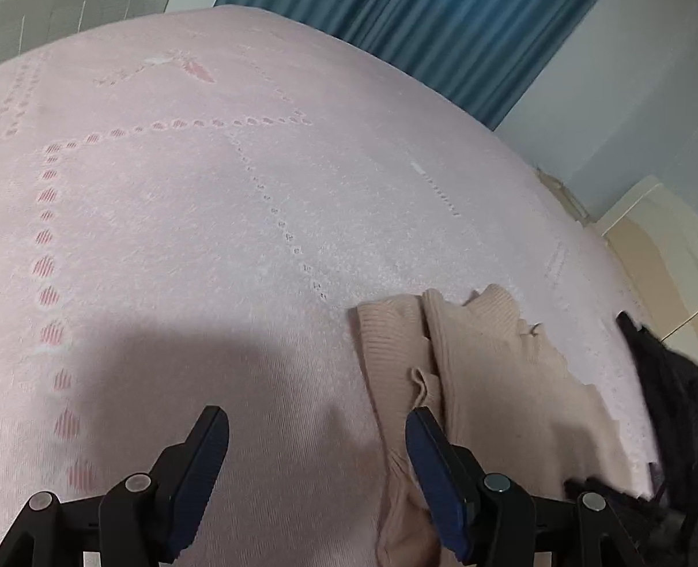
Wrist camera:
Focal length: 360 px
closest between the spot at x=327, y=181 and the spot at x=203, y=540:
The spot at x=203, y=540.
closest between the spot at x=267, y=469 and the spot at x=201, y=78:
The spot at x=267, y=469.
closest between the spot at x=172, y=150 and the spot at x=81, y=151:
The spot at x=81, y=151.
